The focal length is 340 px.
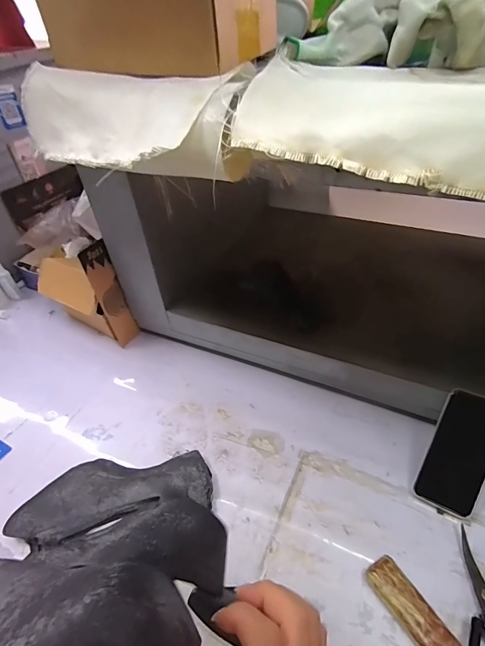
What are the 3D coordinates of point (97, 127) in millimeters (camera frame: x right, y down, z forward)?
(-161, -214, 407)

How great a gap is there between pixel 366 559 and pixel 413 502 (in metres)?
0.108

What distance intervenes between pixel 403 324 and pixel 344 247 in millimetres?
356

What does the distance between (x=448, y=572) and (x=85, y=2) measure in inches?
30.44

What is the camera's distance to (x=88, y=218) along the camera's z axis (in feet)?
2.142

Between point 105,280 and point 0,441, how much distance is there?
0.327 meters

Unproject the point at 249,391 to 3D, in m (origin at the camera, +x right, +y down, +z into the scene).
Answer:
(0.014, 0.129, 0.614)

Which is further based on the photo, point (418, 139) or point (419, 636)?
point (419, 636)

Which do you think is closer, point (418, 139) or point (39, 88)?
point (418, 139)

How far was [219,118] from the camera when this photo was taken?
13.64 inches

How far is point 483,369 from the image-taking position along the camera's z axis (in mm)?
482

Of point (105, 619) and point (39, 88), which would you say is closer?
point (105, 619)

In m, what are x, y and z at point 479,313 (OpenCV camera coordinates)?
(0.366, -0.011, 0.521)

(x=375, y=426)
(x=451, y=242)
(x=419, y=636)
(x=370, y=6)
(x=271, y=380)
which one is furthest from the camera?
(x=451, y=242)

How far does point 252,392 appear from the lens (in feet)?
2.001

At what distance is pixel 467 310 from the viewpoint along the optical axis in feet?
1.760

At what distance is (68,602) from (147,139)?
37.6 centimetres

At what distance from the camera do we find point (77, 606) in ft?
0.397

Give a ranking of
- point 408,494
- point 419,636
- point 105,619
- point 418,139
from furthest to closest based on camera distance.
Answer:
point 408,494 → point 419,636 → point 418,139 → point 105,619

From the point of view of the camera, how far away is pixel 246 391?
61.4 centimetres

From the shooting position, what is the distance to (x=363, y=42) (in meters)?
0.415

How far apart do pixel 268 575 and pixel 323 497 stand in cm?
12.6

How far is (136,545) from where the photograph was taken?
196 mm
